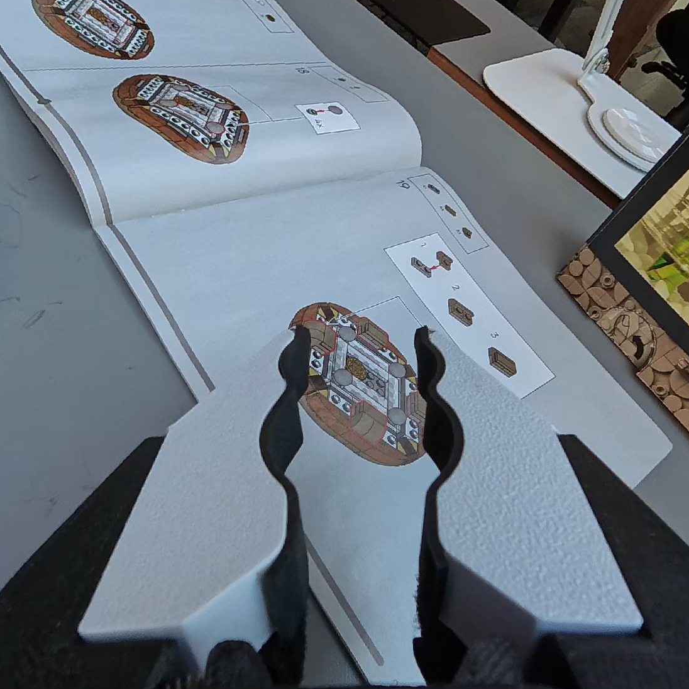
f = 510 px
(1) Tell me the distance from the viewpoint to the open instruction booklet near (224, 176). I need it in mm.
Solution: ~224 mm
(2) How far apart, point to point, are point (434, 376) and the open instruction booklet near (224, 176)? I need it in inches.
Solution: ~5.9 in
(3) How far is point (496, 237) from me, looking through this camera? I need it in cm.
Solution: ~27.4 cm
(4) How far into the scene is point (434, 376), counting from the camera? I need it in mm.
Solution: ~116 mm
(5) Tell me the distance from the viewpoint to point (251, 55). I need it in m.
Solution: ~0.303 m
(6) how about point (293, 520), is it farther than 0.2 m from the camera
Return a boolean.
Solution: false
